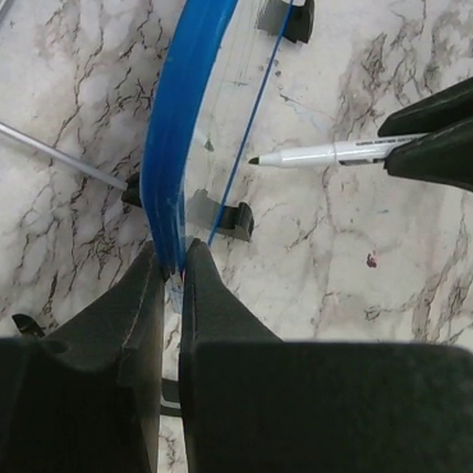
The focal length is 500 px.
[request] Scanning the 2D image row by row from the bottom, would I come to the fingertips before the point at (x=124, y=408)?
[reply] no
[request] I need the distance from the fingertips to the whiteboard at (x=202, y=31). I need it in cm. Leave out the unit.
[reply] 7.9
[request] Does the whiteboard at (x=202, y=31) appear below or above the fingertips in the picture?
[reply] above
